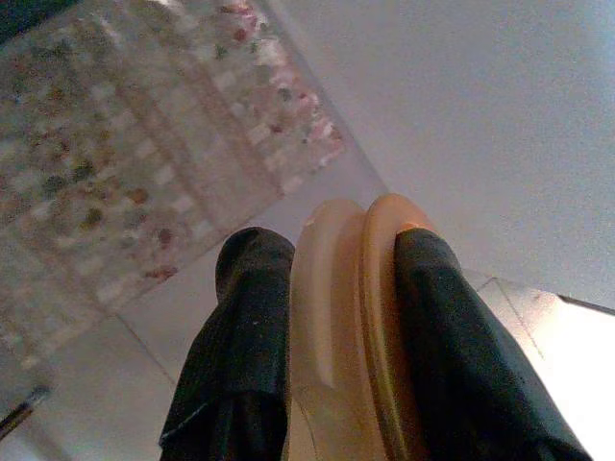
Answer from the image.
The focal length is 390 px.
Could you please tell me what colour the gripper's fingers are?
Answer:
The gripper's fingers are black.
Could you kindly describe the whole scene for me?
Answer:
Two dark gripper fingers reach in from the bottom of the view, with a smooth, rounded peach-coloured object between them. Behind them are a patterned material at the upper left, a plain pale surface at the upper right and a light floor with visible lines. The picture is somewhat dim and blurry, with a bright patch at the lower right.
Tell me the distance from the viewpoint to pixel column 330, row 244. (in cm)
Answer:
about 7.8 centimeters
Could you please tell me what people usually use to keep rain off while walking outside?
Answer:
An umbrella or a raincoat.
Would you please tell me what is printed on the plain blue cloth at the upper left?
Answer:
The cloth-like material at the upper left isn't plain blue; it has a pale checked pattern with reddish and greenish floral shapes.
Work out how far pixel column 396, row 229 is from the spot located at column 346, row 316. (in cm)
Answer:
about 2.6 centimeters
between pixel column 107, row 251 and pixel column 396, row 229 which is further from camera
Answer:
pixel column 107, row 251
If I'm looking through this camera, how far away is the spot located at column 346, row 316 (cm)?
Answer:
about 6.7 centimeters
